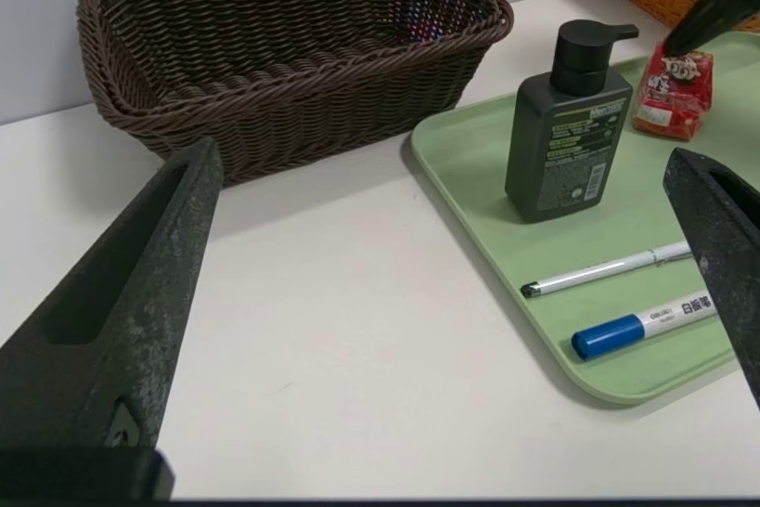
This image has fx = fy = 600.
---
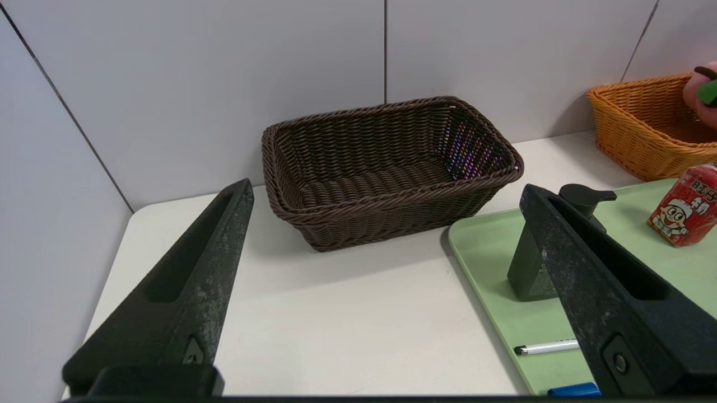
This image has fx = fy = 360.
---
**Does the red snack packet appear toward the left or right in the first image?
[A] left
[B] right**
[B] right

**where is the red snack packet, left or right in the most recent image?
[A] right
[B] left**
[A] right

